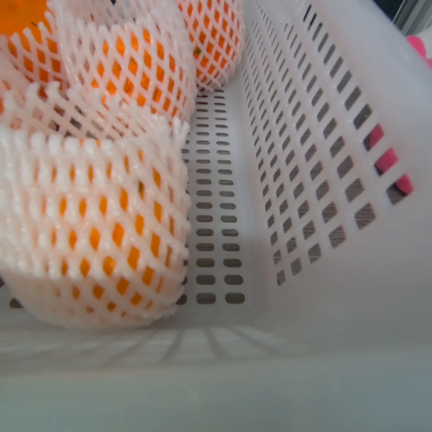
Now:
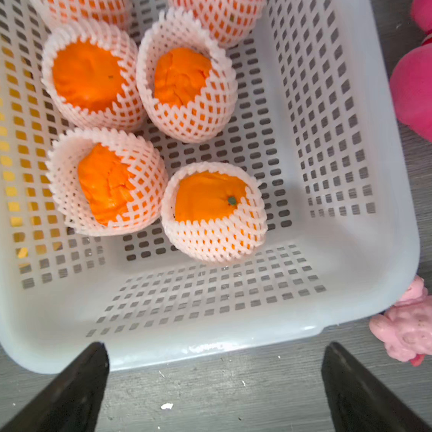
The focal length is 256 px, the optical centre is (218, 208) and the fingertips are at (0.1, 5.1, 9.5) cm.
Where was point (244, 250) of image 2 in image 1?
[123, 269]
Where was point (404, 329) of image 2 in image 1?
out of view
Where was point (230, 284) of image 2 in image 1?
[63, 348]
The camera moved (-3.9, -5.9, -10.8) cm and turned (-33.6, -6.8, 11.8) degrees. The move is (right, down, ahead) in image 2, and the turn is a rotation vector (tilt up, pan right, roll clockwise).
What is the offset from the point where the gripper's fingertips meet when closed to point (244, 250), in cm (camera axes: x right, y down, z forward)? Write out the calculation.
Same point in image 1: (123, 269)
Lens distortion: small
Corrected for the turn = (123, 269) rotated by (33.6, 6.8, -11.8) degrees = (154, 131)
Shift in y = 131 - 250 = -119 px
Pixels from centre = 131 - 208 = -77 px
Depth = (focal length · move down - pixels from centre · move ahead) / shift = (256 · (-5.9) - (-77) · (-10.8)) / (-119) = (-1510.4 - 831.6) / (-119) = -2342 / (-119) = 19.7 cm
Right of the camera ≈ 2.0 cm
Down from the camera ≈ 3.0 cm
Offset = (right, down, depth) - fingertips = (2.0, 3.0, 19.7) - (0.1, 5.1, 9.5) = (1.9, -2.1, 10.2) cm
Is that point where the fingertips would close? no
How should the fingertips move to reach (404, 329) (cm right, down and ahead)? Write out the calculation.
Same point in image 1: out of view, so can't triangulate
Estimated depth ≈ 20.4 cm
Right of the camera ≈ 14.9 cm
Down from the camera ≈ 9.0 cm
Offset = (right, down, depth) - fingertips = (14.9, 9.0, 20.4) - (0.1, 5.1, 9.5) = (14.8, 3.9, 10.9) cm
Is that point where the fingertips would close? no
